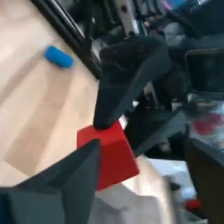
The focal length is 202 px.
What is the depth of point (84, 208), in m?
0.078
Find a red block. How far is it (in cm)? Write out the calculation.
Pixel: (109, 155)
Opposite edges: (96, 128), (118, 182)
Apparent size = √((118 - 96)² + (182 - 128)²) = 58 px
Physical size ≈ 3.5 cm
Depth = focal length · physical size / apparent size = 202 · 3.5 / 58 = 12.2 cm
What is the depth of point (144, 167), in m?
0.624
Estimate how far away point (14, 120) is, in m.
0.293
